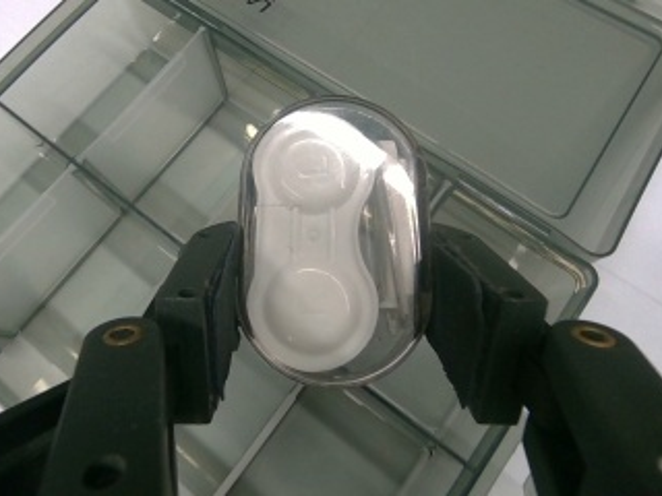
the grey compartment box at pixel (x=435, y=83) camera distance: 19.2 cm.
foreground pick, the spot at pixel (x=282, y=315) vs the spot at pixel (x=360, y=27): The spot at pixel (x=282, y=315).
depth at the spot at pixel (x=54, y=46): 15.5 cm.
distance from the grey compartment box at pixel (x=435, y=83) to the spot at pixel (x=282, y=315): 14.3 cm.
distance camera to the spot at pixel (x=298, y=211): 9.3 cm.
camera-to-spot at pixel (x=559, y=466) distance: 6.7 cm.
